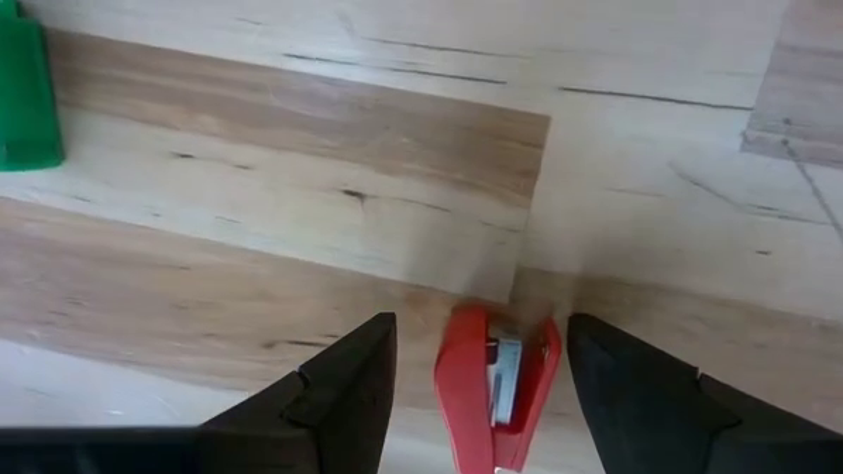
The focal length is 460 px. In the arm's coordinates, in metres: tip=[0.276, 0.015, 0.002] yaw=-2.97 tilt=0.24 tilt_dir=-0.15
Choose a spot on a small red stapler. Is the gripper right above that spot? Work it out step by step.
Small red stapler: at (494, 392)
Where the gripper would land: (496, 337)
Error right in the image ≈ 0.002 m
Error up in the image ≈ -0.008 m
Image right, in the arm's axes = (cos(yaw), sin(yaw)) = (cos(-2.97), sin(-2.97)) = (-0.985, -0.171)
Image up, in the arm's axes = (-sin(yaw), cos(yaw)) = (0.171, -0.985)
Move = error right × image right + error up × image up = 0.002 × (-0.985, -0.171) + (-0.008) × (0.171, -0.985) = (-0.003, 0.008) m
New position = tip + move = (0.276, 0.015) + (-0.003, 0.008) = (0.273, 0.023) m
Length of the move = √((-0.003)² + 0.008²) = 0.009 m
Lined up (within 0.02 m)? 0.009 < 0.02, so yes
